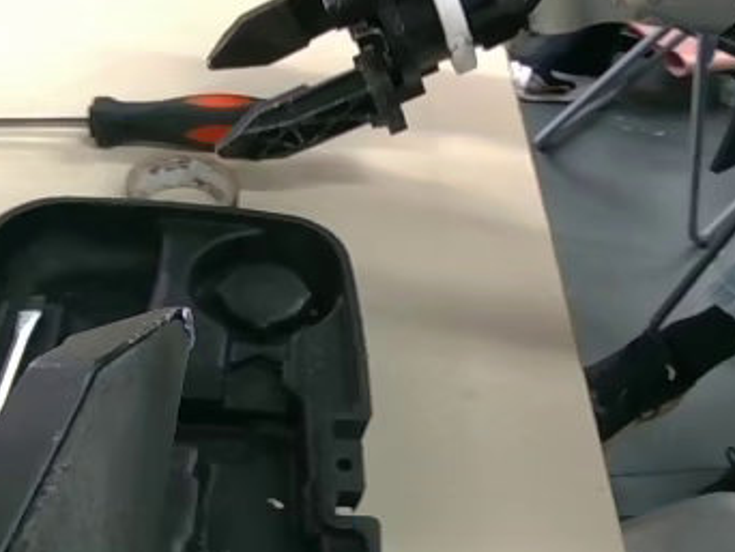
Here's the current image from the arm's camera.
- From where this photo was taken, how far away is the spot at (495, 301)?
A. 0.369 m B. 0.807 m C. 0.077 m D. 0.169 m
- A
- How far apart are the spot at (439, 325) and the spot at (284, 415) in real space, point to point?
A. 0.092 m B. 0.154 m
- A
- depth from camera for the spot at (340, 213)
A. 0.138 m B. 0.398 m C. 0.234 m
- B
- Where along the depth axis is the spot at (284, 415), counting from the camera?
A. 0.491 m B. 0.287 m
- B
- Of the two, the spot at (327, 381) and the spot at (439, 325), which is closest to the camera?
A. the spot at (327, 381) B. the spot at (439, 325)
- A
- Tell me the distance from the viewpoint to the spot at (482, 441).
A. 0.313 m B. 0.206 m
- A
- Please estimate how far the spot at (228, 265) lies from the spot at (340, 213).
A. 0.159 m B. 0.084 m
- B
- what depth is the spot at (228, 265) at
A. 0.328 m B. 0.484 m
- A
